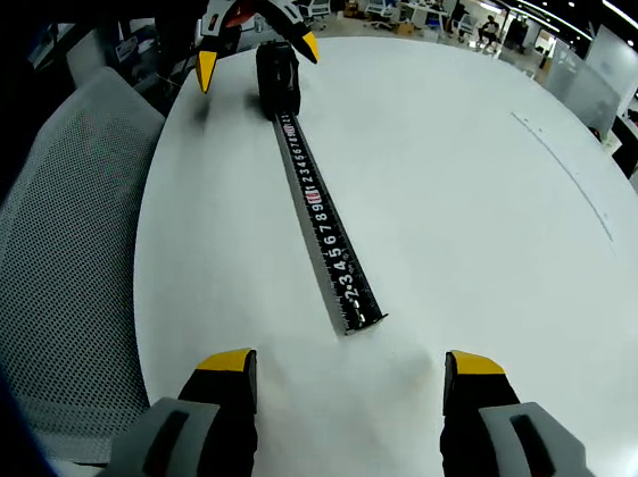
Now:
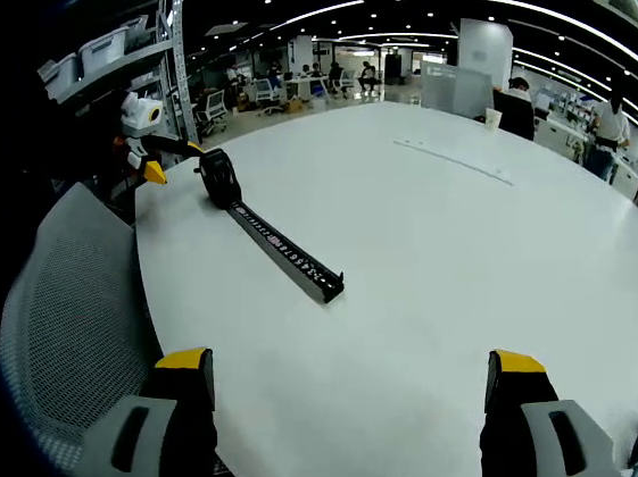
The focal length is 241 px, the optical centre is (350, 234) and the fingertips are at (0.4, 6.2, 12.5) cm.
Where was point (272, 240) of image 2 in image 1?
[310, 195]
